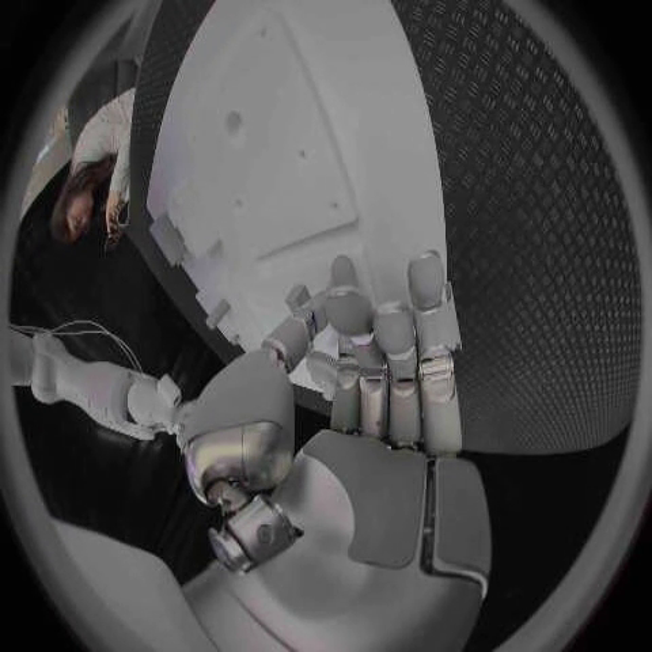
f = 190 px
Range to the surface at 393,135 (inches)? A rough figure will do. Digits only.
3
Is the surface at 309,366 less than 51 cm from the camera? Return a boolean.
true
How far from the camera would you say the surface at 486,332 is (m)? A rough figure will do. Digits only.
0.11
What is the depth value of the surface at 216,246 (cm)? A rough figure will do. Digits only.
18
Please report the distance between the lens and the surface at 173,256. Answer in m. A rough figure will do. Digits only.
0.19
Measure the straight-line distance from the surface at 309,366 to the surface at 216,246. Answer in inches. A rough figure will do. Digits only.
7
